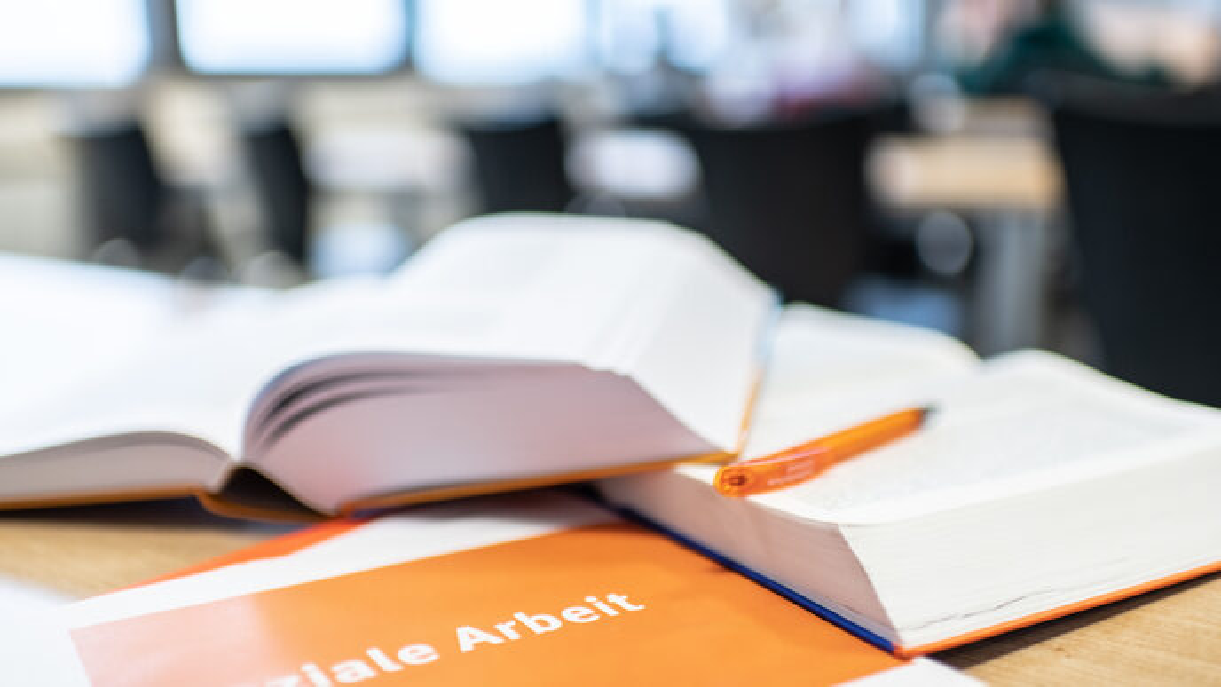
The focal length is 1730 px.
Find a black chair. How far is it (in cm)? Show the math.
Pixel: (788, 199)
Opposite edges: (735, 128), (849, 279)
Apparent size = √((849 - 735)² + (279 - 128)²) = 189 px
Real size ≈ 46.0 cm
Depth = focal length × real size / apparent size = 1730 × 46.0 / 189 = 421.1 cm
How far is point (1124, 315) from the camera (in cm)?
264.9
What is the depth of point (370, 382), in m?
1.240
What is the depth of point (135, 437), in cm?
128.9
